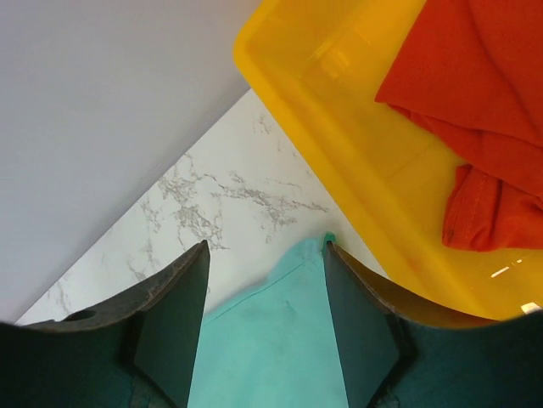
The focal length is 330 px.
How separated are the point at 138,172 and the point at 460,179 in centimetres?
29.2

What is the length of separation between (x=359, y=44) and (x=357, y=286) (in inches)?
8.02

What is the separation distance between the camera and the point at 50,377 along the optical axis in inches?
1.90

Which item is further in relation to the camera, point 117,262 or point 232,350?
point 117,262

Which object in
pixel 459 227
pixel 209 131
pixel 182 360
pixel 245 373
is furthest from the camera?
pixel 209 131

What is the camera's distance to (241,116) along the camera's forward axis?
0.301m

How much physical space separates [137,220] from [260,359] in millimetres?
206

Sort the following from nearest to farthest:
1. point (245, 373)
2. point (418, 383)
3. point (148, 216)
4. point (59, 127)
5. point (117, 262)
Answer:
1. point (418, 383)
2. point (59, 127)
3. point (245, 373)
4. point (148, 216)
5. point (117, 262)

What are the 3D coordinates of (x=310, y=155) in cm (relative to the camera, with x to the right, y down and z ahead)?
(2.5, -3.0, 20.1)

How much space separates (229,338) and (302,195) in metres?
0.143

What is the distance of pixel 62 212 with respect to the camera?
347mm

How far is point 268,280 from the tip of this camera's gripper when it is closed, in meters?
0.130

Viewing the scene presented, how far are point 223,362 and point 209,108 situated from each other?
0.230 metres

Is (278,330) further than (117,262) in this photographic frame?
No

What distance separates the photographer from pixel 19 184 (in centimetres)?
28.6

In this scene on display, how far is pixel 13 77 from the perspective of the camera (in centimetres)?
20.6

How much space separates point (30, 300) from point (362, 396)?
1.875 feet

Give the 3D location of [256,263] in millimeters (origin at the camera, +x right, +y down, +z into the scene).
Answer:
(-11, 50, 281)

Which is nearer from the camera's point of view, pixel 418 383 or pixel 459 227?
pixel 418 383

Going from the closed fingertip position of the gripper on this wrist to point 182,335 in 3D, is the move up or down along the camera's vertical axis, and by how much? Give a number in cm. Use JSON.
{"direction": "down", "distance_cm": 2.1}

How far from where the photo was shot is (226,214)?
0.303 metres

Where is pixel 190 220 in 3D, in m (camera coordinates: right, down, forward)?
(-0.078, 0.015, 0.328)

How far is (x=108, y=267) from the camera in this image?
39.9cm

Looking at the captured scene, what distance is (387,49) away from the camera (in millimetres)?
228

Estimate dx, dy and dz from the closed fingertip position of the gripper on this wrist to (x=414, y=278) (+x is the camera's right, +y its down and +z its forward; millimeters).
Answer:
(81, 20, 32)

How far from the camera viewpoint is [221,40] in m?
0.249

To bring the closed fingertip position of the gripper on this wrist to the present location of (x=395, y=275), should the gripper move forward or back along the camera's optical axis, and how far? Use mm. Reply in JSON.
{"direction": "forward", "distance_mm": 31}
